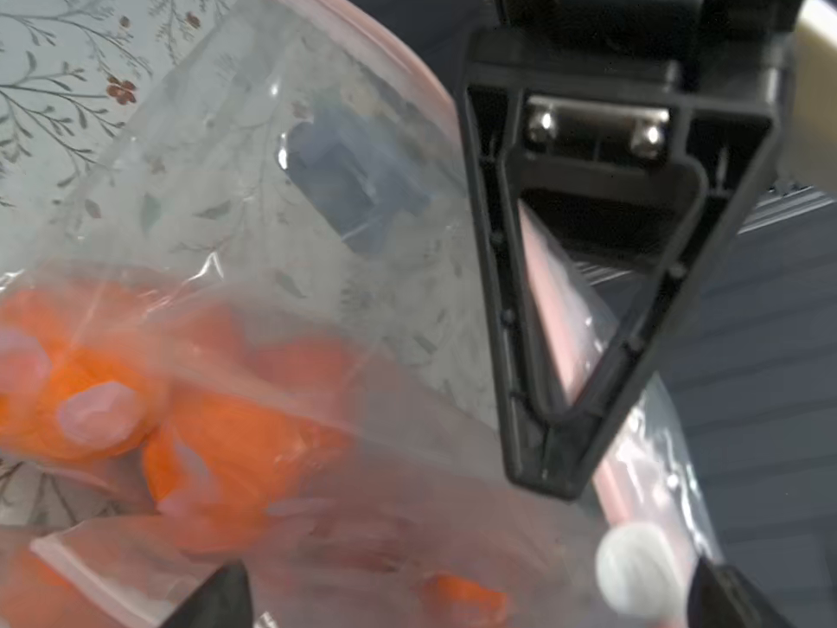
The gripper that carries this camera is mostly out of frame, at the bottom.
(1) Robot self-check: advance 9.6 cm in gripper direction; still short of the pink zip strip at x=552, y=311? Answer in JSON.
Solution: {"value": false}
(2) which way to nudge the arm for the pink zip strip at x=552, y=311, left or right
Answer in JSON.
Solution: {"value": "right"}
